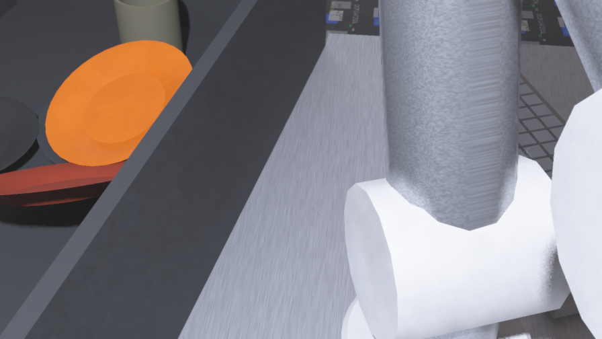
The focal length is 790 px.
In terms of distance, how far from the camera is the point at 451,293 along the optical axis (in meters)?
0.440

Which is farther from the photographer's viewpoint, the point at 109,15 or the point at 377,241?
the point at 109,15

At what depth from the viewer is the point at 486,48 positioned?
405 millimetres

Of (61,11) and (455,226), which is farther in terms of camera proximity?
(61,11)

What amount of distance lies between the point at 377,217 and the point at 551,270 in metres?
0.105

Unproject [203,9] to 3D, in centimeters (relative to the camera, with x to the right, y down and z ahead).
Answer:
(-11.1, -18.2, 90.6)

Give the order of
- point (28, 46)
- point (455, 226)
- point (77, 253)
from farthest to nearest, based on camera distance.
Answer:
point (28, 46) → point (455, 226) → point (77, 253)

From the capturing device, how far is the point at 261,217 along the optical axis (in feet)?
2.243

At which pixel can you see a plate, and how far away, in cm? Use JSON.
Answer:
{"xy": [56, 181], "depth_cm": 67.4}

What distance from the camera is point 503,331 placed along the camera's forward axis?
21.41 inches

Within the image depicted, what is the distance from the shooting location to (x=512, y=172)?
445 mm

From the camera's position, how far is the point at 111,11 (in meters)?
0.944

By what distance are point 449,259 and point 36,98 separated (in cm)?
53.3

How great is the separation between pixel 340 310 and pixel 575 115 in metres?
0.364

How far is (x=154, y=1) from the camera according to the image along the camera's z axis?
0.861 meters

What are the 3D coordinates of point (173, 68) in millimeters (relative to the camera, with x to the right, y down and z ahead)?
(-119, -94, 743)

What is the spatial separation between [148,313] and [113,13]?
1.725ft

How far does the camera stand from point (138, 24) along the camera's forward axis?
2.654 feet
